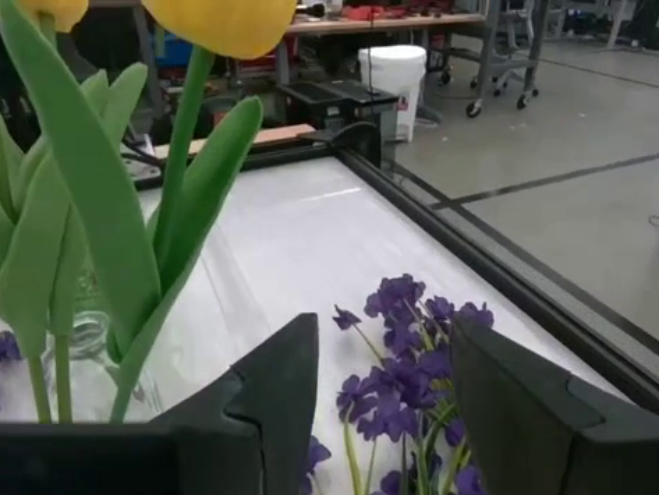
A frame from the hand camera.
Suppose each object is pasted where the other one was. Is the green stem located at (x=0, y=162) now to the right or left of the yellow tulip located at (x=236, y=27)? right
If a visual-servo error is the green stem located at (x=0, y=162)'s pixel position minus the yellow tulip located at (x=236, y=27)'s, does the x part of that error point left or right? left
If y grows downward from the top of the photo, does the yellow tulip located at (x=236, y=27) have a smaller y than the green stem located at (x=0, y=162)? yes
